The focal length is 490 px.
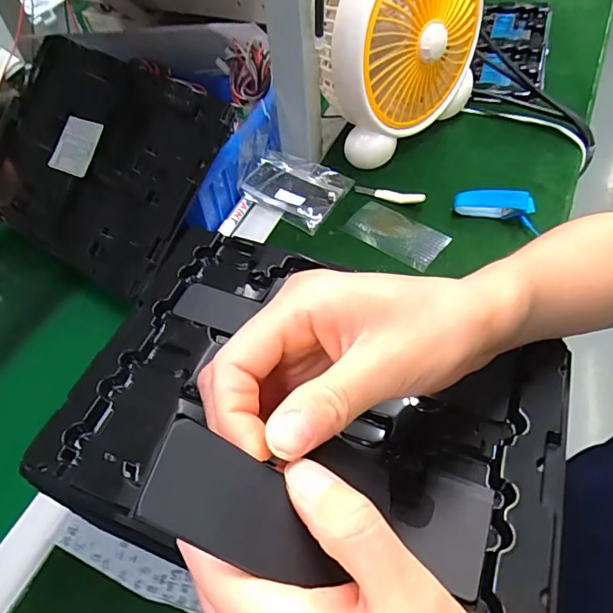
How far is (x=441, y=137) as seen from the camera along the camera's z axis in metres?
0.635

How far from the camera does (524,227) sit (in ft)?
1.734

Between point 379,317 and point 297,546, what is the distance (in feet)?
0.278

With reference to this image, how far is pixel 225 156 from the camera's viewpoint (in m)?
0.517

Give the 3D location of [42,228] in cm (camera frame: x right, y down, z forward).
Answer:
(-28.4, -8.4, 51.6)

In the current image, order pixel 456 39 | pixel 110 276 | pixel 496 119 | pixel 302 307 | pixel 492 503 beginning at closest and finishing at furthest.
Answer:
pixel 302 307 → pixel 492 503 → pixel 110 276 → pixel 456 39 → pixel 496 119

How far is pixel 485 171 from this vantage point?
0.597m

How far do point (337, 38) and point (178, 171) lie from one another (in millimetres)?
214

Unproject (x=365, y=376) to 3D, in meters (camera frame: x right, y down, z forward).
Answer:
(0.022, 0.025, 0.179)

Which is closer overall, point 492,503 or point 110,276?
point 492,503

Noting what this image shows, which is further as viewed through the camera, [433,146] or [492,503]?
[433,146]

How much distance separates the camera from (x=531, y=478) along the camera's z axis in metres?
0.263

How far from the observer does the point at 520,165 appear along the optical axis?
599 mm

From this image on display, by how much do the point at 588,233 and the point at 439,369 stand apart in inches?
8.07

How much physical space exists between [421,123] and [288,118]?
0.569 feet

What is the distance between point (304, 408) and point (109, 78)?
1.633 ft

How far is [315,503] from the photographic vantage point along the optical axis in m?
0.157

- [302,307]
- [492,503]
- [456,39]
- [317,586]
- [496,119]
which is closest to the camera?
[317,586]

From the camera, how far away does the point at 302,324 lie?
0.184 metres

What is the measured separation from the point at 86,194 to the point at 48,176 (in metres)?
0.055

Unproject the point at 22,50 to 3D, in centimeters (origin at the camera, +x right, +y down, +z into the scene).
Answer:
(-37.8, -34.2, 63.9)

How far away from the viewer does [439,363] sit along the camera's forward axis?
0.619ft

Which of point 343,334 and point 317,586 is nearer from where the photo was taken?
point 317,586
